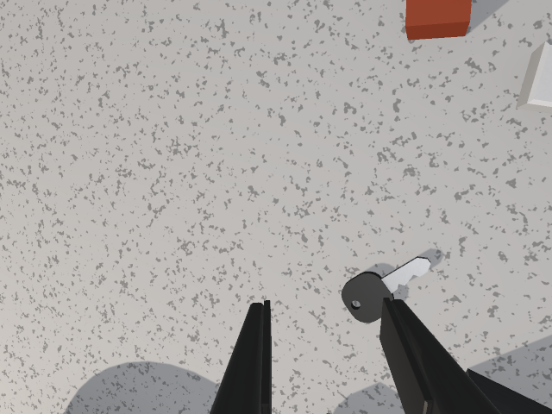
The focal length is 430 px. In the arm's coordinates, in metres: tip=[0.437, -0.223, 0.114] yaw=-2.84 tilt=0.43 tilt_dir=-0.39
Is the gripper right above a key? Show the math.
Key: at (379, 287)
Going straight down, the gripper lands at: (375, 235)
Error right in the image ≈ 0.003 m
Error up in the image ≈ -0.022 m
Image right, in the arm's axes = (cos(yaw), sin(yaw)) = (cos(-2.84), sin(-2.84)) = (-0.955, -0.297)
Image up, in the arm's axes = (-sin(yaw), cos(yaw)) = (0.297, -0.955)
Move = error right · image right + error up · image up = 0.003 · (-0.955, -0.297) + (-0.022) · (0.297, -0.955) = (-0.009, 0.020) m
Goal = tip + move = (0.437, -0.223) + (-0.009, 0.020) = (0.428, -0.203) m
Distance to move = √((-0.009)² + 0.020²) = 0.022 m
Lined up (within 0.02 m)? 0.022 ≥ 0.02, so no
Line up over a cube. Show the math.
Cube: at (436, 18)
Going straight down, the gripper lands at: (375, 235)
Error right in the image ≈ 0.022 m
Error up in the image ≈ 0.078 m
Image right, in the arm's axes = (cos(yaw), sin(yaw)) = (cos(-2.84), sin(-2.84)) = (-0.955, -0.297)
Image up, in the arm's axes = (-sin(yaw), cos(yaw)) = (0.297, -0.955)
Move = error right · image right + error up · image up = 0.022 · (-0.955, -0.297) + 0.078 · (0.297, -0.955) = (0.002, -0.081) m
Goal = tip + move = (0.437, -0.223) + (0.002, -0.081) = (0.439, -0.304) m
Distance to move = √(0.002² + (-0.081)²) = 0.081 m
Lined up to begin with (within 0.02 m)? 0.081 ≥ 0.02, so no
